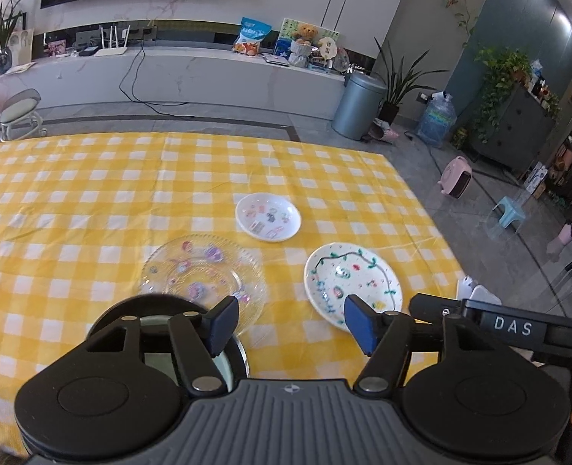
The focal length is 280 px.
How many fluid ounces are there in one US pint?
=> There are 16 US fluid ounces in one US pint.
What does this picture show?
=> It shows your black gripper over a yellow checked tablecloth set with several plates and a bowl, in a room with plants and a grey floor.
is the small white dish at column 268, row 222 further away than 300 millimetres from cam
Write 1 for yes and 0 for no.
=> 1
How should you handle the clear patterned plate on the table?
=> Grip it gently by the rim and keep it level.
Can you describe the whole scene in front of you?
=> A table with a yellow and white checked cloth holds a few plates and a dark-rimmed bowl, with your black gripper in the foreground. Behind it are a grey tiled floor, a bin, potted plants and a long light-coloured ledge with assorted items on it. A small pink bag and a little light-blue stool sit on the floor to the right.
